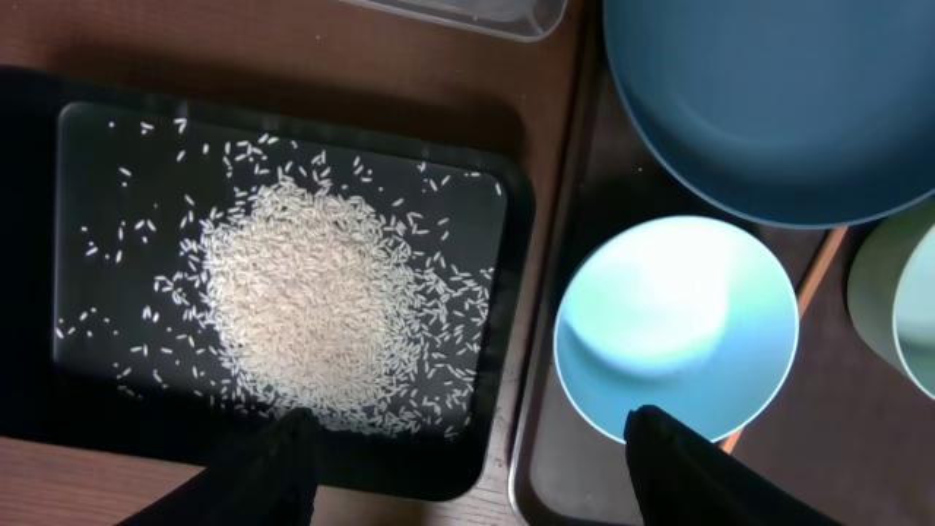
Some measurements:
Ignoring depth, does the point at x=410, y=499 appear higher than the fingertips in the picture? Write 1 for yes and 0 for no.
0

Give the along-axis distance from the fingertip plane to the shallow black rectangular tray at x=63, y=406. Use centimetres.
13.6

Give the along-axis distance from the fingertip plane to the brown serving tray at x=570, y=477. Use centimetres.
13.5

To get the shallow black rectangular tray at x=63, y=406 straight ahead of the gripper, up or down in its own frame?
down

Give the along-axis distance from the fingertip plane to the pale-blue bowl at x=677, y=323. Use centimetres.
16.0

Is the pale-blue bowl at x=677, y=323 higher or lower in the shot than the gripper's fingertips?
higher

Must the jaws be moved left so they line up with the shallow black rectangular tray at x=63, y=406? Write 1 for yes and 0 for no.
1

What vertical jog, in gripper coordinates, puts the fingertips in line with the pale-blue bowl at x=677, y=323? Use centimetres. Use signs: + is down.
7.9

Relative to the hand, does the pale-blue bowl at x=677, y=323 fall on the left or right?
right

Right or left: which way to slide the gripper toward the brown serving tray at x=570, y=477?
right

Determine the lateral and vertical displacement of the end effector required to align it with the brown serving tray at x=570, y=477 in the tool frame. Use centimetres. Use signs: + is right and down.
(6.2, 17.6)

